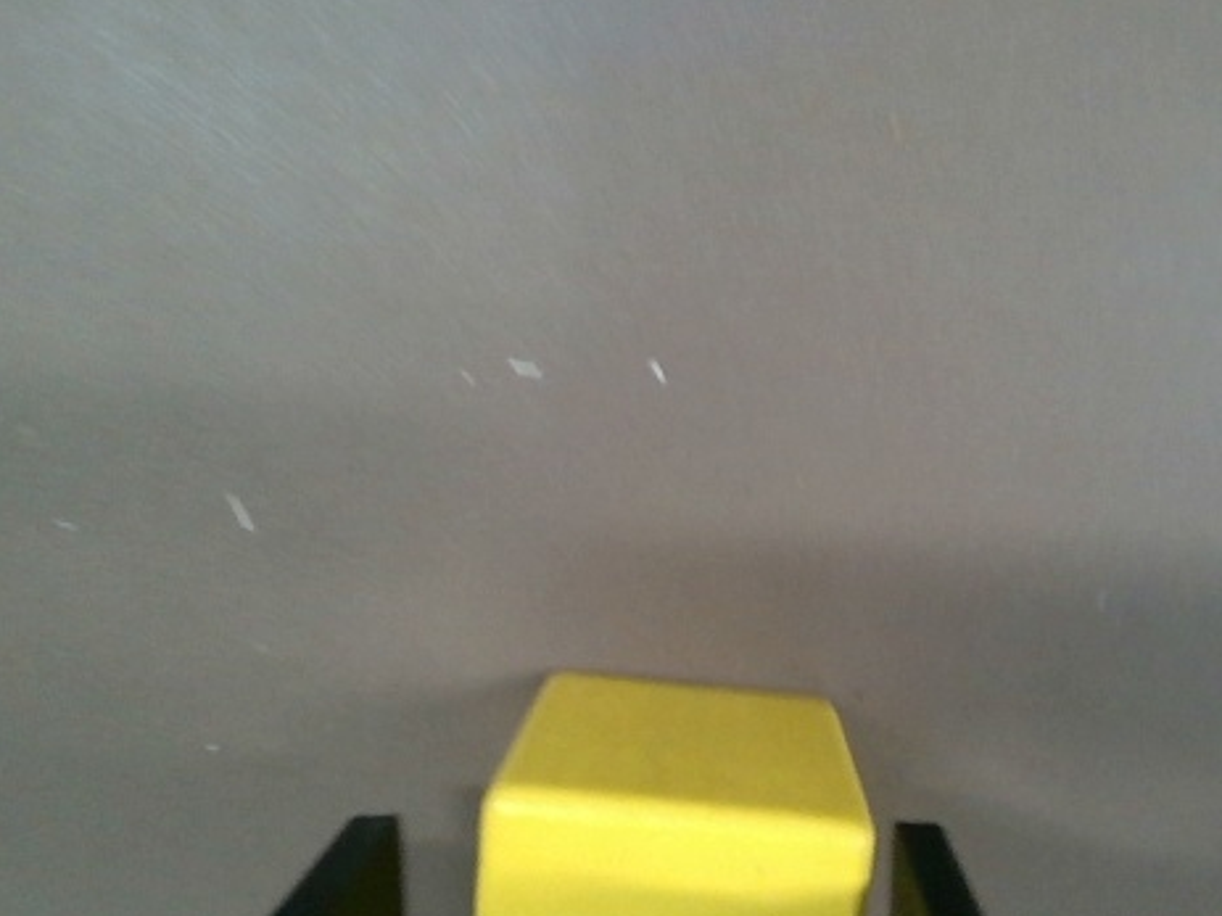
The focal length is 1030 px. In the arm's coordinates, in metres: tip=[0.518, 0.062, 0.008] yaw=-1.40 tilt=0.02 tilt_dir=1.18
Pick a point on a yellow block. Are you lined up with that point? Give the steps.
Yellow block: at (676, 832)
Spot straight below the gripper: (654, 864)
Gap right in the image ~ 0.005 m
Gap up in the image ~ 0.019 m
Image right, in the arm's axes = (cos(yaw), sin(yaw)) = (cos(-1.40), sin(-1.40)) = (0.170, -0.985)
Image up, in the arm's axes = (-sin(yaw), cos(yaw)) = (0.985, 0.170)
Move = gap right * image right + gap up * image up = 0.005 * (0.170, -0.985) + 0.019 * (0.985, 0.170) = (0.020, -0.002) m
Target = tip + move = (0.518, 0.062) + (0.020, -0.002) = (0.538, 0.060) m
Length of the move = sqrt(0.020**2 + (-0.002)**2) = 0.02010 m
Lined up (within 0.02 m)? 0.02010 >= 0.02, so no
